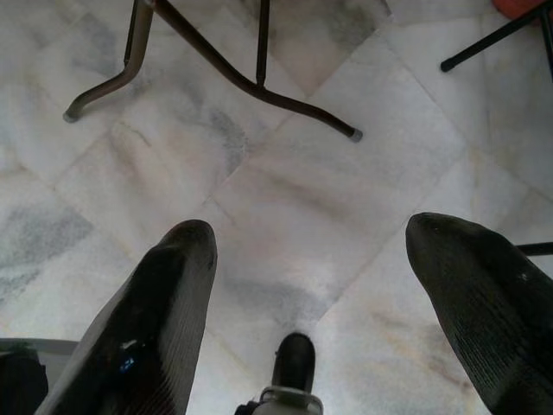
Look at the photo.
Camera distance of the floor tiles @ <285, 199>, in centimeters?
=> 70 centimeters
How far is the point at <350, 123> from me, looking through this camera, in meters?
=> 0.73 meters
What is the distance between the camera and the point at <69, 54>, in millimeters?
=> 833 millimeters
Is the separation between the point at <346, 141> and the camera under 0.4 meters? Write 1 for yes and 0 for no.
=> 0
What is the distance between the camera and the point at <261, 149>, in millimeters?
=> 724 millimeters
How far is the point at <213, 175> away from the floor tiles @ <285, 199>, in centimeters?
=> 16 centimeters
